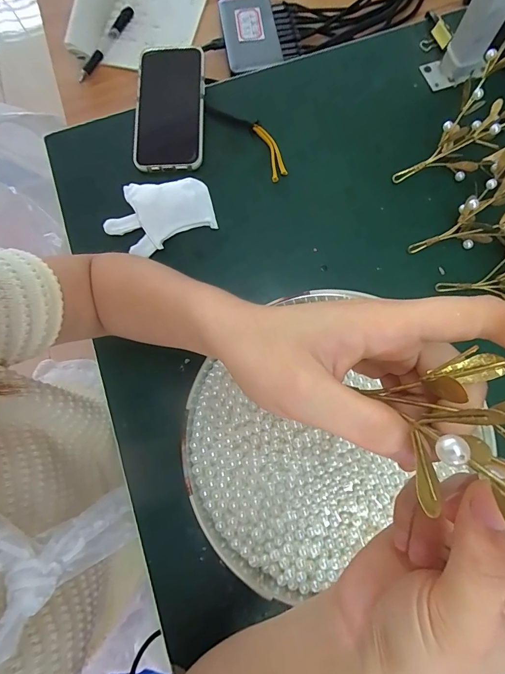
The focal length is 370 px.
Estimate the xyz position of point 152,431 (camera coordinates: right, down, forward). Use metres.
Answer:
(-0.101, 0.094, 0.380)

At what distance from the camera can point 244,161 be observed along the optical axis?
42.9cm

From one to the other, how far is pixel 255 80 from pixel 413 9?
264 millimetres

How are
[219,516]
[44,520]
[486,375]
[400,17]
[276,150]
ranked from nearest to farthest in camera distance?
[486,375]
[44,520]
[219,516]
[276,150]
[400,17]

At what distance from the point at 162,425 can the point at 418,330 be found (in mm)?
303

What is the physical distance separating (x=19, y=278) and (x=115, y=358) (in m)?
0.138

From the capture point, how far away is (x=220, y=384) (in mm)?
368

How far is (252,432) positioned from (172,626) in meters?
0.187

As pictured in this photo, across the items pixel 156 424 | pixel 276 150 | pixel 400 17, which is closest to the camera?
pixel 156 424

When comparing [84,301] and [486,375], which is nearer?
[486,375]

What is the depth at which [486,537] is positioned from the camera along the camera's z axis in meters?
0.130

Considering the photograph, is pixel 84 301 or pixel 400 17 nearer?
pixel 84 301

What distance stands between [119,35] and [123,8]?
0.058 m

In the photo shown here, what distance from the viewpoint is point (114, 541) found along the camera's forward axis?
0.339 m

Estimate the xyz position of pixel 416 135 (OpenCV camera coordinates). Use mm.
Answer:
(198, -244, 432)

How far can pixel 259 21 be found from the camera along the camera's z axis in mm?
477

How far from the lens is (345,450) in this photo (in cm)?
35.2

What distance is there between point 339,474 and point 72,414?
9.86 inches

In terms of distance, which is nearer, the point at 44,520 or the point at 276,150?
the point at 44,520

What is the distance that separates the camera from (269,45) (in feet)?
1.526

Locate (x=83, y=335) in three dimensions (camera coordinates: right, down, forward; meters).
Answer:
(-0.154, -0.002, 0.338)

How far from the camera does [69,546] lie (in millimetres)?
274

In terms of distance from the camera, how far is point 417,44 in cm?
45.5
